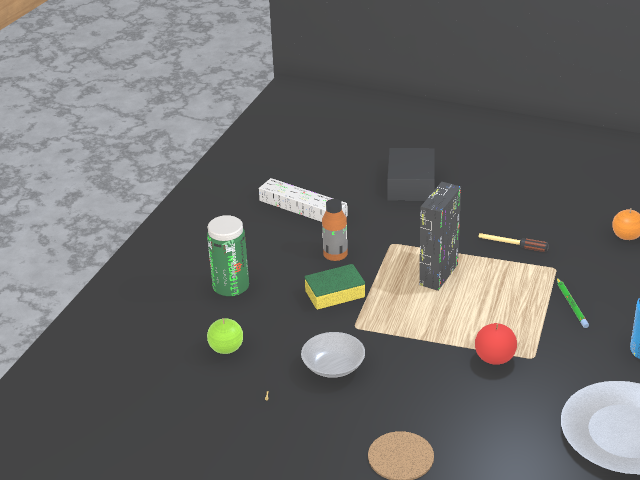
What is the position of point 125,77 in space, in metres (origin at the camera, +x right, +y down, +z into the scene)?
(-0.699, -0.584, 4.291)

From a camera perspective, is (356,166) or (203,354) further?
(356,166)

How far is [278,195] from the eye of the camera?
2.448 metres

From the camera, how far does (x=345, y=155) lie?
2622 millimetres

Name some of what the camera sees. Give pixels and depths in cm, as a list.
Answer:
- jar (228,255): 216.8 cm
- coaster (401,456): 188.0 cm

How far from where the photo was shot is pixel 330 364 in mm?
2062

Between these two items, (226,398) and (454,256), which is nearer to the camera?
(226,398)

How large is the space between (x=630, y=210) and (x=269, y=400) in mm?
816

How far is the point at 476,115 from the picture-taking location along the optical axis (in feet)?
9.001

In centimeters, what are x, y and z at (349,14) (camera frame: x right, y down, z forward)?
(6.8, -52.3, 277.2)

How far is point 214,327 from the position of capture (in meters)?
2.075

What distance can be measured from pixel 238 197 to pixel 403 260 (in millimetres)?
407

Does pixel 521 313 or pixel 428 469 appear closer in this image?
pixel 428 469

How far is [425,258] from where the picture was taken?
219.4cm

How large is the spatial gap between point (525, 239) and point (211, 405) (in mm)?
717

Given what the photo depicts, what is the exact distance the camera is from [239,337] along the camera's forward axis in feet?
6.814

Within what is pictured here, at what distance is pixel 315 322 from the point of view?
2.161m

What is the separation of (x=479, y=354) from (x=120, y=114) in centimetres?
233.5
